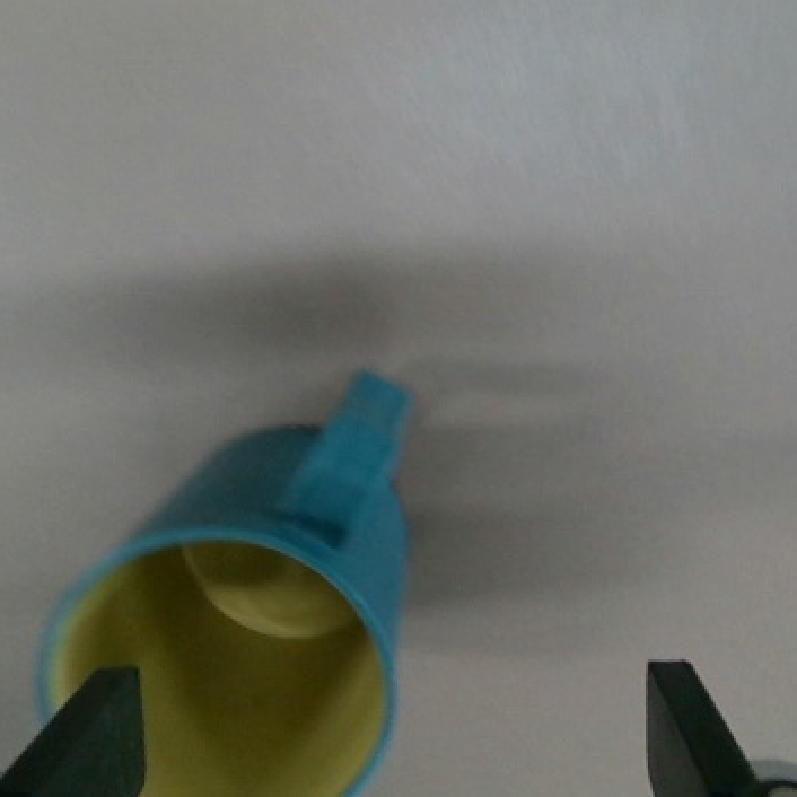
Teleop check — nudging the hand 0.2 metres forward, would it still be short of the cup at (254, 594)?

No

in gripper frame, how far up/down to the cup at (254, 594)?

Down: 0.032 metres

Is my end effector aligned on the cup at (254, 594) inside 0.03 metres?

No

